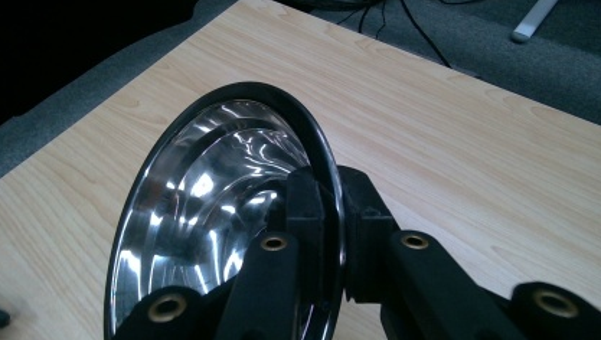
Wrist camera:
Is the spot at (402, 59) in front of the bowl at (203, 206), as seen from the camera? No
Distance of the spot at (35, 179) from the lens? 32 centimetres
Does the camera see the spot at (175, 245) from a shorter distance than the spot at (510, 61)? Yes
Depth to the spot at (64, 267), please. 27 centimetres
